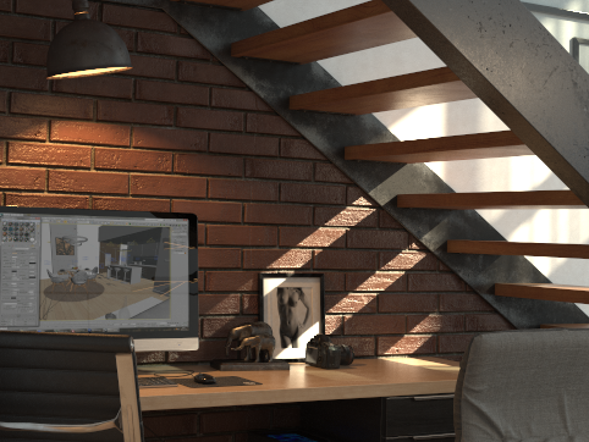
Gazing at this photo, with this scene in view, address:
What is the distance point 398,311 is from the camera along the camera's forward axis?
4.33 m

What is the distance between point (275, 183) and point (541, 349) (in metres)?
1.44

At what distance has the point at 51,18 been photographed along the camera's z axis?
143 inches

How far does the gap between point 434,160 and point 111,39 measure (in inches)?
55.1

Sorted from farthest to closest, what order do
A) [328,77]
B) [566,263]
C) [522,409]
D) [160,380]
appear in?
1. [566,263]
2. [328,77]
3. [160,380]
4. [522,409]

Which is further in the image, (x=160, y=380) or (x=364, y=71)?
(x=364, y=71)

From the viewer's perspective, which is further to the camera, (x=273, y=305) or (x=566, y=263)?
(x=566, y=263)

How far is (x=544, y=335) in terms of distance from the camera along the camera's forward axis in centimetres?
291

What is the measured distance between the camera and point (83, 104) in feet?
12.0

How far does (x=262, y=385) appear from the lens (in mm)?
3438

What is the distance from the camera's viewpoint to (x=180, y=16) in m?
3.83

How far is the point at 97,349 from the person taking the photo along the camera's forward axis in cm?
238

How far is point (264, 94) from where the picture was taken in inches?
158

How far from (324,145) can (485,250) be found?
29.4 inches

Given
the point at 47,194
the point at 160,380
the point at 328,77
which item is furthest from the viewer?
the point at 328,77

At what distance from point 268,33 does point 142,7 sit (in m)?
0.47

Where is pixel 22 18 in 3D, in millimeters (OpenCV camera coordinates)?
(-904, -672, 3560)

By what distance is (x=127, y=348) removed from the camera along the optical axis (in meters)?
2.37

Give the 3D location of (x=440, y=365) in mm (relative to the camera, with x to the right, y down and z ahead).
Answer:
(545, 537, 4097)

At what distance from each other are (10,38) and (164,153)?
66 centimetres

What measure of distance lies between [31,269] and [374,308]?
143cm

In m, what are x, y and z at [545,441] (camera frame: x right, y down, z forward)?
(0.66, 0.58, 2.92)

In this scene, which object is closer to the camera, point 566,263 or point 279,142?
point 279,142
